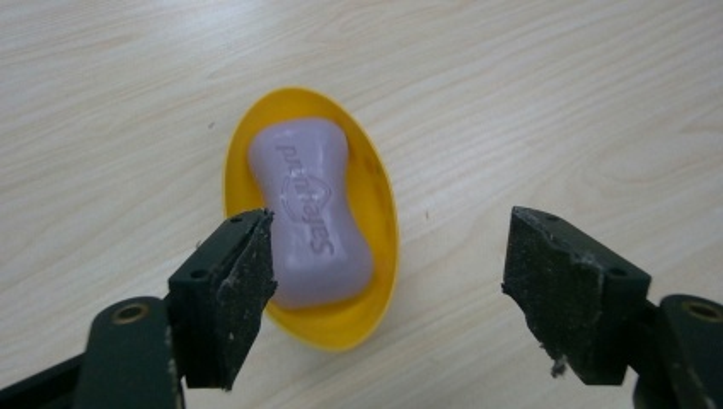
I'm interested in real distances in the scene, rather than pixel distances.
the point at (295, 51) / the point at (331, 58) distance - 2.5 centimetres
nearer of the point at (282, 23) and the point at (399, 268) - The point at (399, 268)
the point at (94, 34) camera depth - 25.6 centimetres
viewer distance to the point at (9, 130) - 23.1 centimetres
